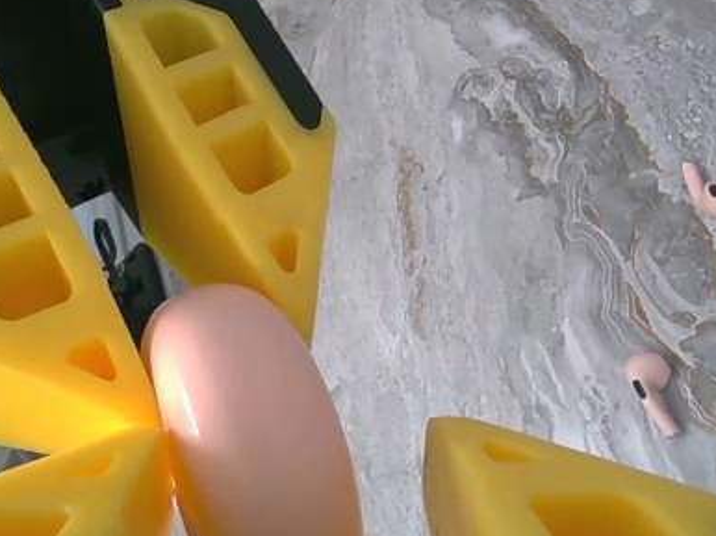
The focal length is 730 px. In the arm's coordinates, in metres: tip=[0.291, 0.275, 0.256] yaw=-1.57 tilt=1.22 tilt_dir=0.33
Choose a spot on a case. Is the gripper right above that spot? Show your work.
Case: pixel (253, 468)
Where the gripper would land: (298, 454)
Offset right in the image ~ 0.006 m, after correcting for the viewing angle (in raw pixels, the point is left of the landing spot)
Offset up in the image ~ -0.006 m
Image right, in the arm's axes = (cos(yaw), sin(yaw)) = (cos(-1.57), sin(-1.57)) = (0.001, -1.000)
Image up, in the arm's axes = (-sin(yaw), cos(yaw)) = (1.000, 0.001)
Move = offset right * image right + offset up * image up = 0.006 * (0.001, -1.000) + (-0.006) * (1.000, 0.001) = (-0.006, -0.006) m
Goal = tip + move = (0.291, 0.275) + (-0.006, -0.006) = (0.285, 0.269) m
Length of the move = sqrt((-0.006)**2 + (-0.006)**2) = 0.008 m
Lined up (within 0.02 m)? 0.008 < 0.02, so yes
